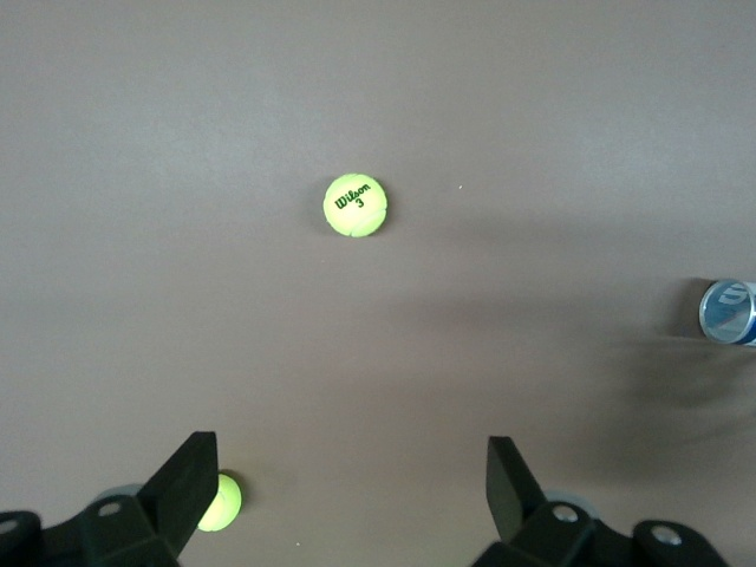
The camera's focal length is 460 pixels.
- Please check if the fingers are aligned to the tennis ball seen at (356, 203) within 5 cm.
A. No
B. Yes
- A
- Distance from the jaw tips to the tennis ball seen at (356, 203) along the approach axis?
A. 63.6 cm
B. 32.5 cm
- B
